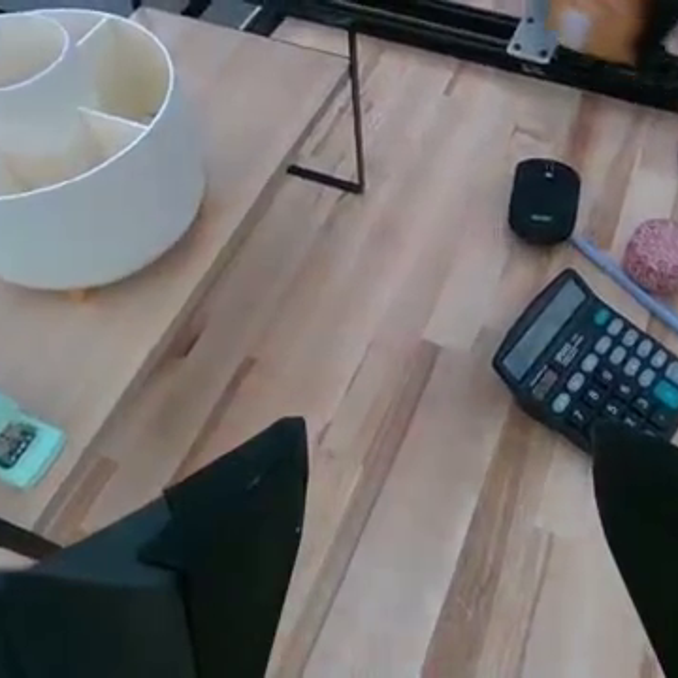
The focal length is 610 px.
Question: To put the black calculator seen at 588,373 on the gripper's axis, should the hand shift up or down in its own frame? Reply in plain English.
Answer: In the gripper's frame, the vertical direction toward the black calculator seen at 588,373 is down.

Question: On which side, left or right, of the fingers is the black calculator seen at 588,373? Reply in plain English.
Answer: Compared with the jaws, the black calculator seen at 588,373 is off to the right.

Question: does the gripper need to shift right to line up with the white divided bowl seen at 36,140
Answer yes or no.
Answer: no

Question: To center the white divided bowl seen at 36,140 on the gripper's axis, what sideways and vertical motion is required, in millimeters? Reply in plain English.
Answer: To center the white divided bowl seen at 36,140 on the tool axis, the gripper moves 191 mm left and 48 mm up.

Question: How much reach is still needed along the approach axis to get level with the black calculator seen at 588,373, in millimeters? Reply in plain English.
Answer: Ignoring sideways offset, the black calculator seen at 588,373 is ahead of the fingertips along the gripper's axis by 338 mm.

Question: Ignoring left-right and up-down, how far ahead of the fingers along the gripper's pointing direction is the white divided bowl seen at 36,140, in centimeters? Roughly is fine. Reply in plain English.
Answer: Ignoring sideways offset, the white divided bowl seen at 36,140 is ahead of the fingertips along the gripper's axis by 22 cm.

